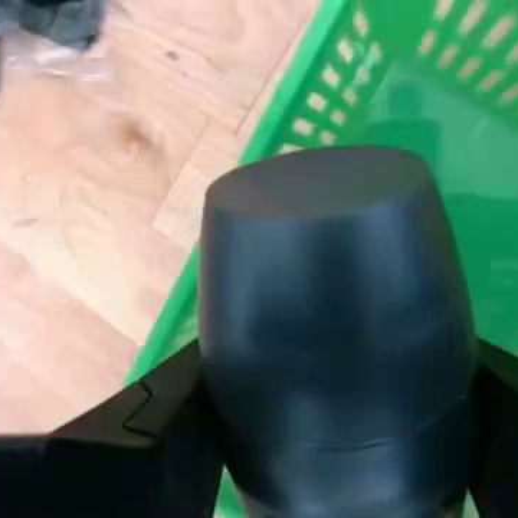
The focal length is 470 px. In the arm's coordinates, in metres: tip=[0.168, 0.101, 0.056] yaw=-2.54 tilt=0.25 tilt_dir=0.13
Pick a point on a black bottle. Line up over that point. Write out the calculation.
Black bottle: pixel (334, 289)
Spot straight below the gripper: (331, 342)
Error right in the picture ≈ 0.005 m
Error up in the picture ≈ 0.025 m
Picture right, in the arm's axes = (cos(yaw), sin(yaw)) = (cos(-2.54), sin(-2.54)) = (-0.824, -0.566)
Picture up, in the arm's axes = (-sin(yaw), cos(yaw)) = (0.566, -0.824)
Move = error right × picture right + error up × picture up = 0.005 × (-0.824, -0.566) + 0.025 × (0.566, -0.824) = (0.010, -0.023) m
Target = tip + move = (0.168, 0.101) + (0.010, -0.023) = (0.178, 0.078) m
Distance to move = √(0.010² + (-0.023)²) = 0.025 m
Already lined up (within 0.02 m)? 0.025 ≥ 0.02, so no
